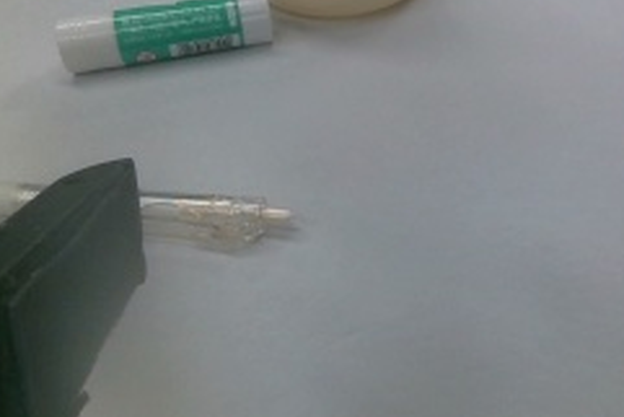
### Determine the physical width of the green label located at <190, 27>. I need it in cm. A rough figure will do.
2 centimeters

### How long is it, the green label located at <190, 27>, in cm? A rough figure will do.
6 centimeters

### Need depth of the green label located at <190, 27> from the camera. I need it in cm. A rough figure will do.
26 centimeters

